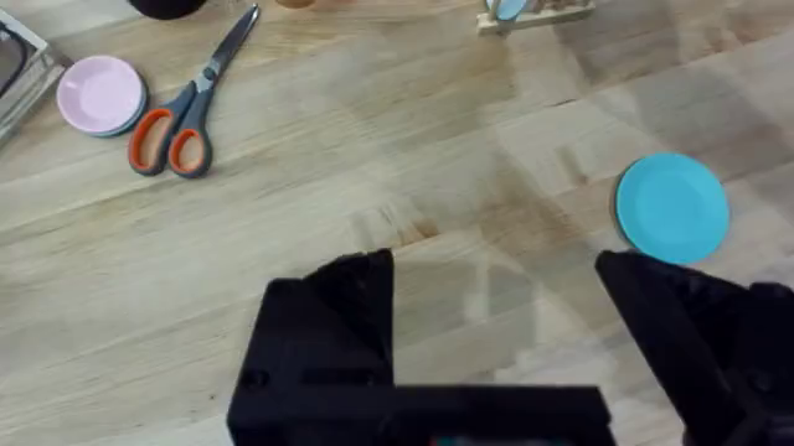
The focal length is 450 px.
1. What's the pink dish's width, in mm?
It measures about 85 mm.
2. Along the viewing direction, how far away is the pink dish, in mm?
About 446 mm from the camera.
